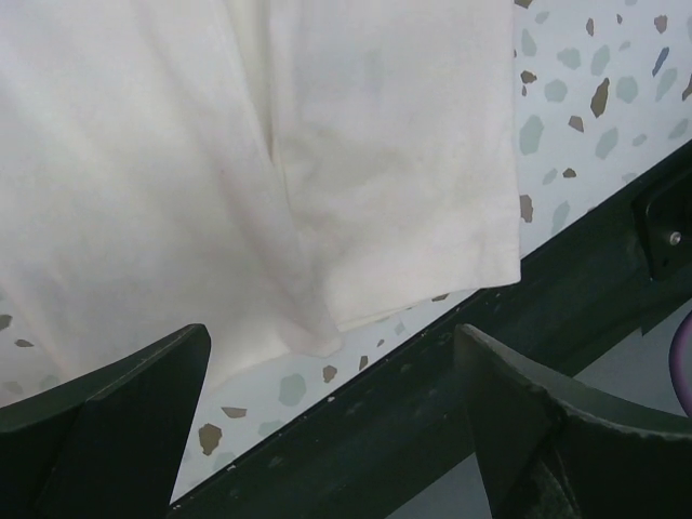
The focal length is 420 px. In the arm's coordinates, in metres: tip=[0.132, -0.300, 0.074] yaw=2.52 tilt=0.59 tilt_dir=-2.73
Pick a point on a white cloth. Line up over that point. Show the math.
White cloth: pixel (152, 221)
Where the gripper would land: (291, 269)
Error right in the picture ≈ -0.058 m
Error up in the picture ≈ 0.030 m
Picture right, in the arm's axes = (cos(yaw), sin(yaw)) = (cos(2.52), sin(2.52)) = (-0.813, 0.582)
Picture up, in the arm's axes = (-sin(yaw), cos(yaw)) = (-0.582, -0.813)
Move = error right × picture right + error up × picture up = -0.058 × (-0.813, 0.582) + 0.030 × (-0.582, -0.813) = (0.030, -0.058) m
New position = tip + move = (0.132, -0.300) + (0.030, -0.058) = (0.162, -0.358) m
Distance to move = √(0.030² + (-0.058)²) = 0.065 m
Already lined up (within 0.02 m)? 0.065 ≥ 0.02, so no
